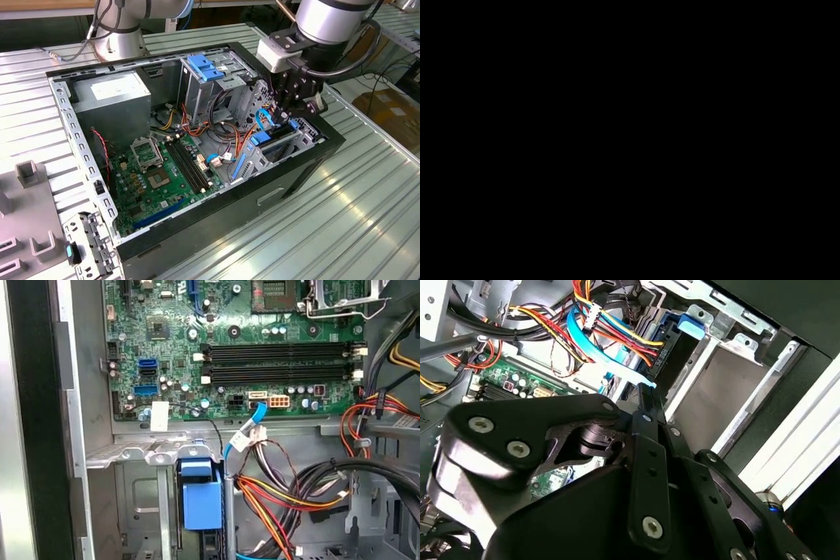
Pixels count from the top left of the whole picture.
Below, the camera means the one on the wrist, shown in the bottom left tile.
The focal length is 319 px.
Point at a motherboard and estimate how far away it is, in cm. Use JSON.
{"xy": [241, 339], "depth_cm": 30.0}
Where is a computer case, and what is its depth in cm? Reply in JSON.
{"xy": [89, 378], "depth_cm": 25.2}
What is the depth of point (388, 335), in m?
0.30
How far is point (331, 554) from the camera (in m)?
0.33
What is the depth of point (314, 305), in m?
0.29
